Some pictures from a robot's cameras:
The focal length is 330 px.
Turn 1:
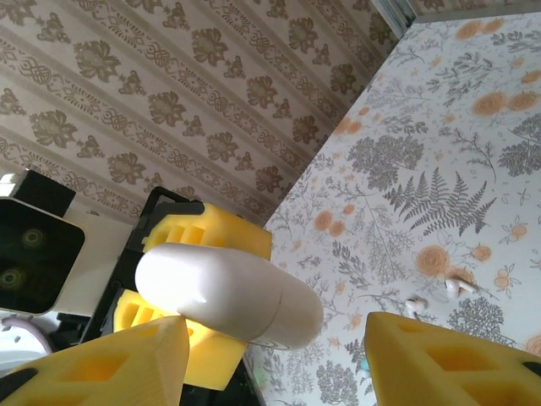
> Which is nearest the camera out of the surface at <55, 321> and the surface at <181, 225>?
The surface at <181, 225>.
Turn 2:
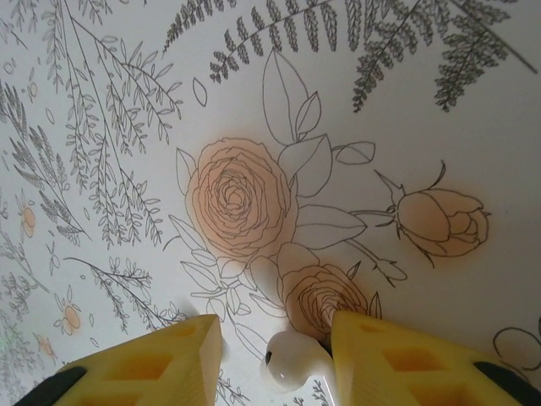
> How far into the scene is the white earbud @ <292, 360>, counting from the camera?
83 mm.
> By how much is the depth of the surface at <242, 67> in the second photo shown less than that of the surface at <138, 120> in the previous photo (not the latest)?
525 mm.
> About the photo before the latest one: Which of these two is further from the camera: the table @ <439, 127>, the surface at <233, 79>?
The surface at <233, 79>.
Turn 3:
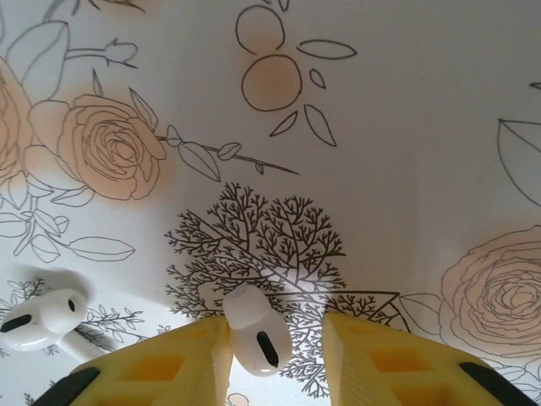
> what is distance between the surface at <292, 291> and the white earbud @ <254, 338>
16 mm.
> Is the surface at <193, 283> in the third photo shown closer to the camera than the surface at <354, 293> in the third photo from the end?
Yes.
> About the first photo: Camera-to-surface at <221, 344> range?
107 mm.
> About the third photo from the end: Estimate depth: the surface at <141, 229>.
165 mm.
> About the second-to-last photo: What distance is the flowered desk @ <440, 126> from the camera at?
72 mm.
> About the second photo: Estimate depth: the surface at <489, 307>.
74 mm.
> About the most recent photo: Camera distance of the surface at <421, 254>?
78 mm.
